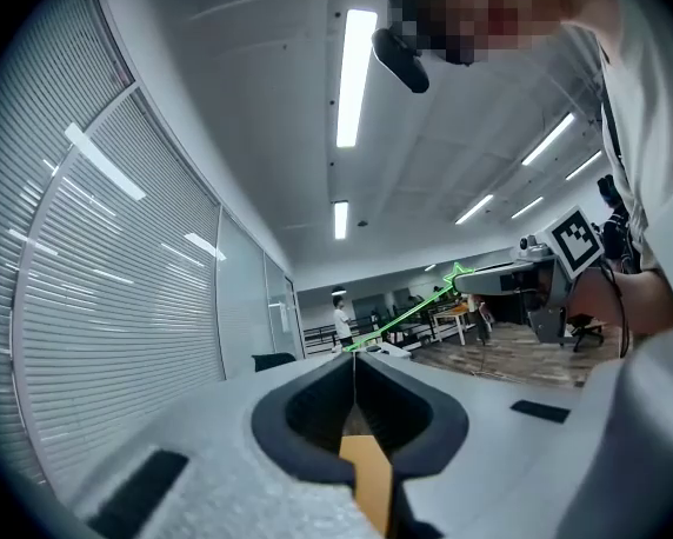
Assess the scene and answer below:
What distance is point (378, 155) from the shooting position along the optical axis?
8.692ft

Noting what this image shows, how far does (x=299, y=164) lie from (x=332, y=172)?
0.63 m

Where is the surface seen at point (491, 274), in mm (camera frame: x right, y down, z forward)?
(185, 7, 169)

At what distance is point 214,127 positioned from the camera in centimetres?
117.6

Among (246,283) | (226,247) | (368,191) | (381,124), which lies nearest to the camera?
(226,247)

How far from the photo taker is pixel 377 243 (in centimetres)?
462.1

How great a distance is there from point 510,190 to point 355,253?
196.42 inches

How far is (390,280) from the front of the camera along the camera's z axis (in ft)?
16.16

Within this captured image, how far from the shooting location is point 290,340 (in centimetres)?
291.4

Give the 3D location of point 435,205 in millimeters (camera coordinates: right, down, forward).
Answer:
(2646, -1733, 4170)

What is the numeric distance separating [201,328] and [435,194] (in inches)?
191.42

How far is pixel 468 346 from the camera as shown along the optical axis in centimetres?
291.9

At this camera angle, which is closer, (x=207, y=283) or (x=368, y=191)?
(x=207, y=283)

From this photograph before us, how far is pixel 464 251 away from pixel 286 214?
5.03m

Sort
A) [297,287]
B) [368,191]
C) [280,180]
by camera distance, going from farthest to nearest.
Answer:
[297,287] > [368,191] > [280,180]

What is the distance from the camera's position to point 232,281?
1.44 m

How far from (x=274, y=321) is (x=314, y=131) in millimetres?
2655

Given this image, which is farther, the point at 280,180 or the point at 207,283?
the point at 280,180

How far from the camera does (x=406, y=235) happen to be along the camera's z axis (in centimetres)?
465.9

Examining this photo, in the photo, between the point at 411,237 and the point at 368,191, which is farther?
the point at 411,237

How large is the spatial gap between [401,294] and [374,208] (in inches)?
99.39

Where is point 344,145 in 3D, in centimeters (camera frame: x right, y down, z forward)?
(5.8, -123.4, 154.6)

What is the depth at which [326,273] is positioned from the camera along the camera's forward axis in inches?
176.76
